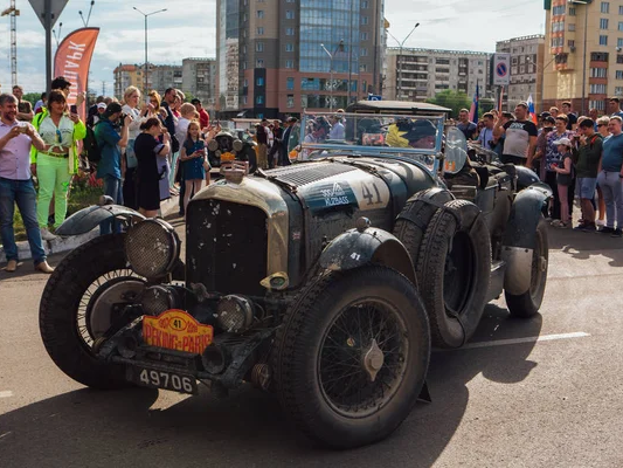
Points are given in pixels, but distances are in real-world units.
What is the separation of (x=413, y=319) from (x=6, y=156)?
570 centimetres

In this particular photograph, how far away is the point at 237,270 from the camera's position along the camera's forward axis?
4951mm

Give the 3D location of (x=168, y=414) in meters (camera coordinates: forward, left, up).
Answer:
(4.85, 0.85, -1.07)

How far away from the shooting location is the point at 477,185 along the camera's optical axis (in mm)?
6953

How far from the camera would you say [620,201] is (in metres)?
12.6

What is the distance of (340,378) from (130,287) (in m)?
1.58

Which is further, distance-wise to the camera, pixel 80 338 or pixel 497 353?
pixel 497 353

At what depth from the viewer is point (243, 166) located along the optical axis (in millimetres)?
5018

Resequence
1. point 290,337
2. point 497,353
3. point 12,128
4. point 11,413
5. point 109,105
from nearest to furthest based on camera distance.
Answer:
point 290,337 < point 11,413 < point 497,353 < point 12,128 < point 109,105

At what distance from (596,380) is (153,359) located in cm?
298

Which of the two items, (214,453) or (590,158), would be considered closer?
(214,453)

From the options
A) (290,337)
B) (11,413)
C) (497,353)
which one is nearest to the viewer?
(290,337)

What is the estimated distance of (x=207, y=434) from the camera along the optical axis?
4528 millimetres

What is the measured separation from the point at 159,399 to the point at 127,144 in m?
7.07

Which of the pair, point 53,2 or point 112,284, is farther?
point 53,2

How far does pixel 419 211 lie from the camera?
18.3ft

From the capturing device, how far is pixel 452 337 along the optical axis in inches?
219

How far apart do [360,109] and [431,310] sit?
2453 millimetres

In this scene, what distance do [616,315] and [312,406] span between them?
4327mm

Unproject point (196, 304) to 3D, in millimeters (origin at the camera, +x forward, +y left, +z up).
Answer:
(4971, 696, -430)

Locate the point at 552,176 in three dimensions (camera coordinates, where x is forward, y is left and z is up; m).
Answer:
(14.17, -4.15, 1.00)

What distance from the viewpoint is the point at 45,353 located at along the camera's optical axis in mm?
6029

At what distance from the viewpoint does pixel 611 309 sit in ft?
25.1
